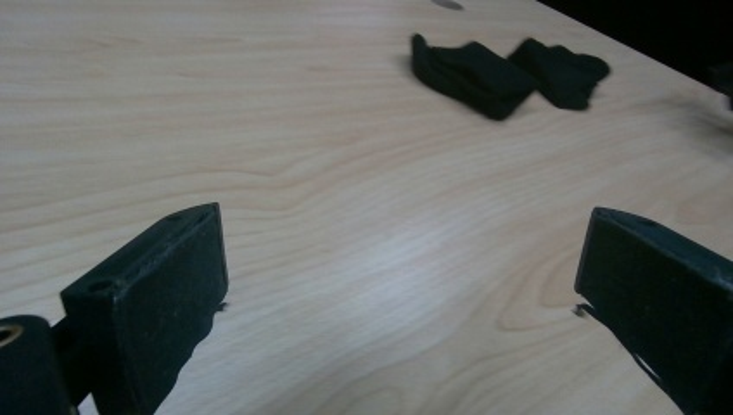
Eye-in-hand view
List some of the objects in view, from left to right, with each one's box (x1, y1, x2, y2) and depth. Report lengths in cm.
1. black cloth: [411, 35, 538, 119], 28.2 cm
2. black cloth: [508, 38, 610, 111], 34.0 cm

